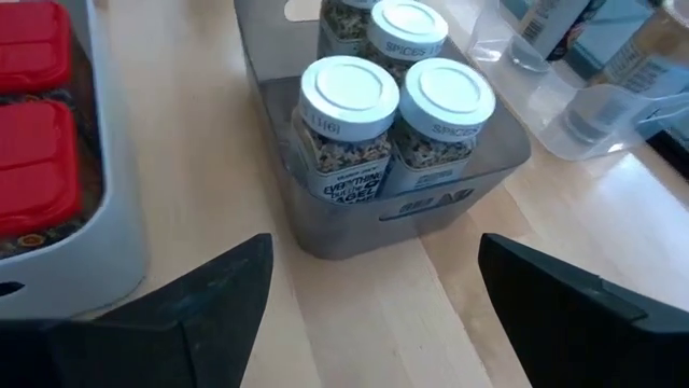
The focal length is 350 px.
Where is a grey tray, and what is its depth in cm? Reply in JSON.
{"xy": [338, 231], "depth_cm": 19.2}
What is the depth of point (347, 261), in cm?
23.5
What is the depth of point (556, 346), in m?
0.08
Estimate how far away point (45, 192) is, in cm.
13.8
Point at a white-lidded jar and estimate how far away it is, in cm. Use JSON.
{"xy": [342, 114], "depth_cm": 15.1}
